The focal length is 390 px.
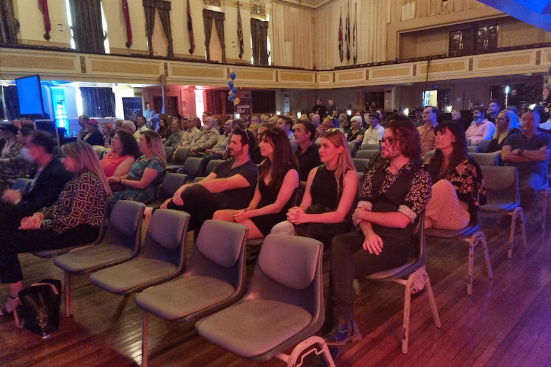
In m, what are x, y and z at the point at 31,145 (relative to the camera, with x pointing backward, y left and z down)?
(-3.00, 1.88, -0.30)

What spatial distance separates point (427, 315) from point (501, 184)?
160 centimetres

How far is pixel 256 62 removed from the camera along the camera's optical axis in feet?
52.9

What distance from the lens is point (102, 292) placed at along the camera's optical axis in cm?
301

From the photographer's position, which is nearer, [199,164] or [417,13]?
[199,164]

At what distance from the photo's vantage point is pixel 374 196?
2352mm

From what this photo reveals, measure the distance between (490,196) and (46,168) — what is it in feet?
12.4

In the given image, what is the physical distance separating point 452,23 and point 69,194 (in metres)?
15.6

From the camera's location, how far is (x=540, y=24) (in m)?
7.87

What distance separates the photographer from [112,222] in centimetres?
276

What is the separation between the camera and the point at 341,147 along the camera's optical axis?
2561 mm

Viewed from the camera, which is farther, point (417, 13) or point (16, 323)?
point (417, 13)

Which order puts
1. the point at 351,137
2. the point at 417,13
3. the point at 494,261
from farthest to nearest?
1. the point at 417,13
2. the point at 351,137
3. the point at 494,261

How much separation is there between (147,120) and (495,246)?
1062 cm

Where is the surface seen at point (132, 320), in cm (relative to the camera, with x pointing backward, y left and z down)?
(-257, 95, 91)

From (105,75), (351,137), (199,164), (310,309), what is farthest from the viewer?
(105,75)

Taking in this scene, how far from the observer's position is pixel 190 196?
10.0ft

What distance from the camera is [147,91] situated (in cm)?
1398

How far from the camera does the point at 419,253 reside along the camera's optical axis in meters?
2.26

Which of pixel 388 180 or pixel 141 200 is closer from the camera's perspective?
pixel 388 180

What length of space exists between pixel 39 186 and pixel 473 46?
16313 millimetres

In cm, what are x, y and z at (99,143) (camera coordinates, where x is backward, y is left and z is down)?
(-755, 343, -77)

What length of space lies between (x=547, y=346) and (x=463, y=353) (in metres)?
0.47
